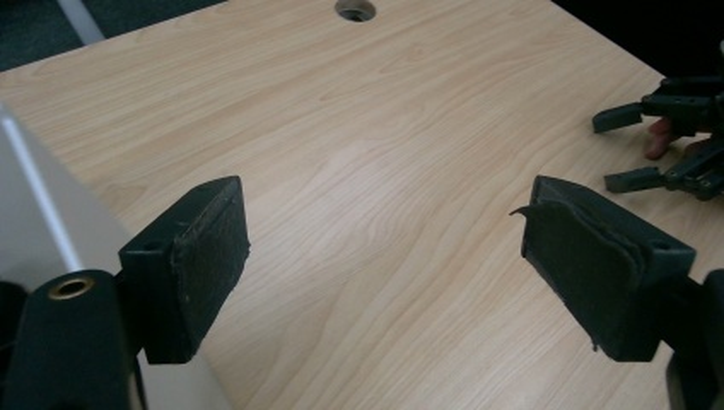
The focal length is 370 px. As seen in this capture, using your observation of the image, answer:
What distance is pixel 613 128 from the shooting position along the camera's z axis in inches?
14.59

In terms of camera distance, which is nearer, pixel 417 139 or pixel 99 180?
pixel 99 180

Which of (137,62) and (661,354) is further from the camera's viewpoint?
(137,62)

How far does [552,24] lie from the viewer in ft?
1.588

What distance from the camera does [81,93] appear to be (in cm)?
33.0

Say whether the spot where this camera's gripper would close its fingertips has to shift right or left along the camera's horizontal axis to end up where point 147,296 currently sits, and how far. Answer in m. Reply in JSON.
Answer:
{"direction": "left", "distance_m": 0.050}

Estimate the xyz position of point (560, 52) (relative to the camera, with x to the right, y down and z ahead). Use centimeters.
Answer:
(24.6, -19.0, 45.6)

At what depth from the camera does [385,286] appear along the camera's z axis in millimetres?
277

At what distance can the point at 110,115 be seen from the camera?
0.321 metres

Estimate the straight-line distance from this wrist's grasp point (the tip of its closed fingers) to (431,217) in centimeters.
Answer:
20.5

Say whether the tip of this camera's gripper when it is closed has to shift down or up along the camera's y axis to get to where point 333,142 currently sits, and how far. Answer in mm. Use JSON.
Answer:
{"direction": "up", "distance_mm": 59}

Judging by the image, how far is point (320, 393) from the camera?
0.775 ft

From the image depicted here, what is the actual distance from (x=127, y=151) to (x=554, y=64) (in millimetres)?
464

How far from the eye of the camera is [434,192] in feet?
1.065

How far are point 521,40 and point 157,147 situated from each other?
428 millimetres

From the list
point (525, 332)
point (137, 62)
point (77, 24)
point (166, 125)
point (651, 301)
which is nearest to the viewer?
point (651, 301)

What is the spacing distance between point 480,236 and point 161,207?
0.255m

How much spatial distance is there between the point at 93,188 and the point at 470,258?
300mm

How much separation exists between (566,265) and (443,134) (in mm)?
288

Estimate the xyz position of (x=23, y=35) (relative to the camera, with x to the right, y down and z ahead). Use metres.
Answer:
(-1.225, -0.615, 1.334)

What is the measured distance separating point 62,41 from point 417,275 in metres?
1.683

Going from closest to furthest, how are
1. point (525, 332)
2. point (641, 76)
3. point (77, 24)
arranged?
point (525, 332), point (641, 76), point (77, 24)

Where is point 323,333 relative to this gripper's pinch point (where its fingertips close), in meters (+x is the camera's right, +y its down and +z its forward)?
(-0.036, 0.086, 0.143)

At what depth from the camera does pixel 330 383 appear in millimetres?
240

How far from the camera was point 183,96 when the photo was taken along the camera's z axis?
1.125ft

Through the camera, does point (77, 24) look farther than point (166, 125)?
Yes

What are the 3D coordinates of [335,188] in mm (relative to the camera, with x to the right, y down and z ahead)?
(-23, -14, 314)
